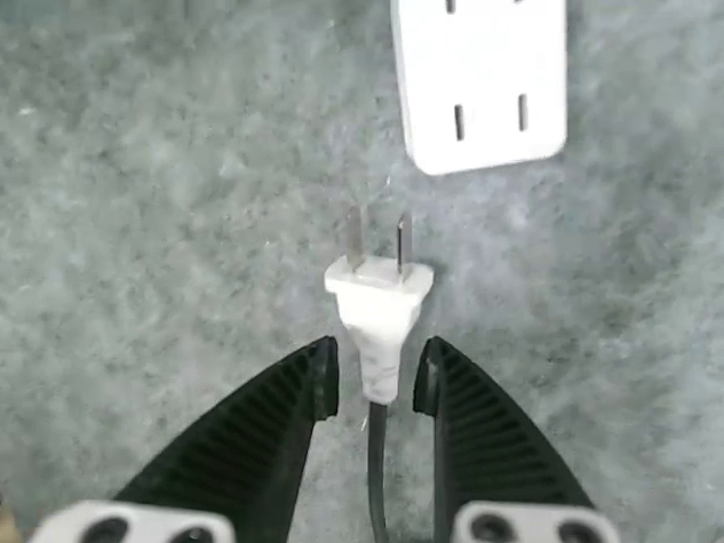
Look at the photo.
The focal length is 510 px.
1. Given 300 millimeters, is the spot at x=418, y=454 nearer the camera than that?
Yes
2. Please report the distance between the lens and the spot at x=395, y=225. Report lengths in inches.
4.9 inches
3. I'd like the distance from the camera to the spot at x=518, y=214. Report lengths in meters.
0.124 meters
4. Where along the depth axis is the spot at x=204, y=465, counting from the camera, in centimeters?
8.8 centimeters
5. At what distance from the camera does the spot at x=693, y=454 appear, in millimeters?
155 millimeters
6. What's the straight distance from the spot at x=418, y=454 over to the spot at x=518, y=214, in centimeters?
7.7 centimeters
